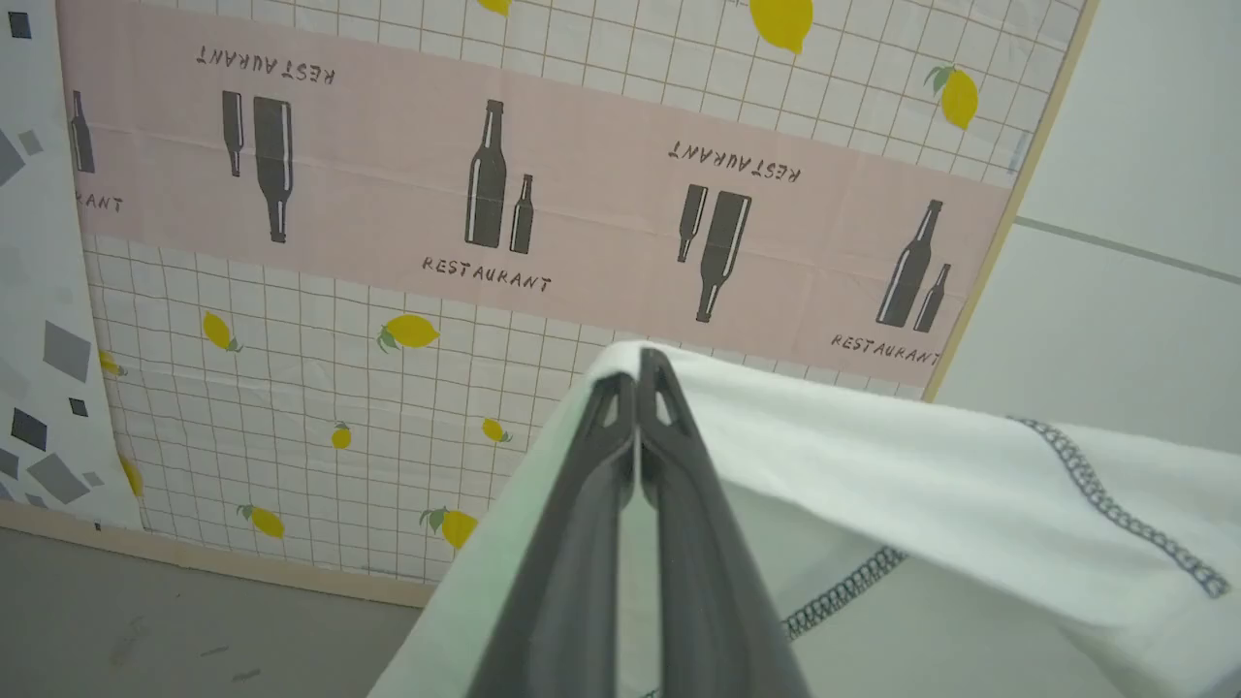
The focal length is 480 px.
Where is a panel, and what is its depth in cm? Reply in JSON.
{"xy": [485, 195], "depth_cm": 62.9}
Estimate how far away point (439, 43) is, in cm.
56.8
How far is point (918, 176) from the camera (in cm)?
63.2
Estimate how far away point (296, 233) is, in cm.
64.0
